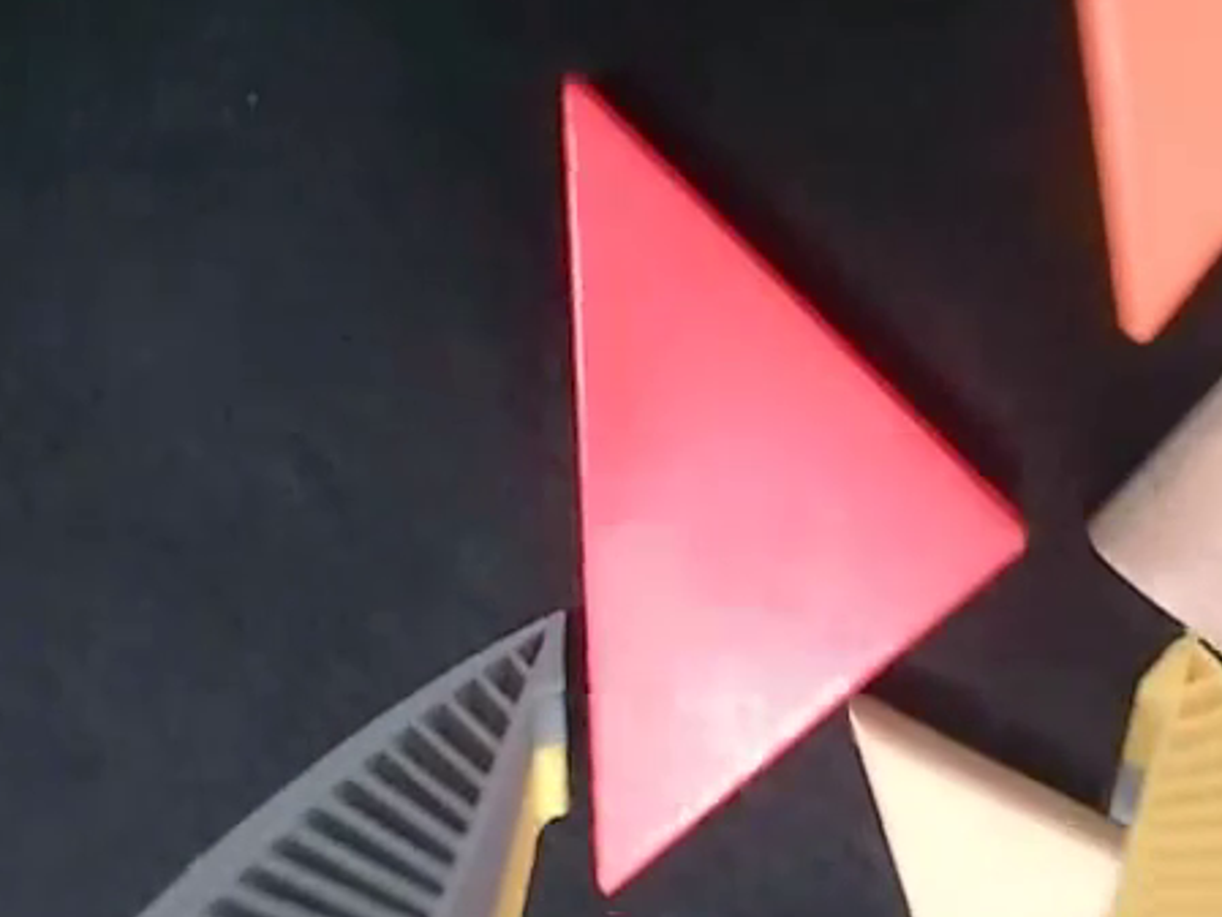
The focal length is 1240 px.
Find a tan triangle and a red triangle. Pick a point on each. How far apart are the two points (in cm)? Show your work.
Tan triangle: at (1005, 863), depth ≈ 13.8 cm
Red triangle: at (779, 529), depth ≈ 13.6 cm
Difference across the image ≈ 4.5 cm
Depth difference = 13.8 - 13.6 = 0.2 cm
Total distance = sqrt(difference across the image^2 + depth difference^2) = sqrt(4.5^2 + 0.2^2) = 4.5 cm
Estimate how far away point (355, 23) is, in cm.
12.7
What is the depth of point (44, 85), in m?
0.133
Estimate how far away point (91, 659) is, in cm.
15.4
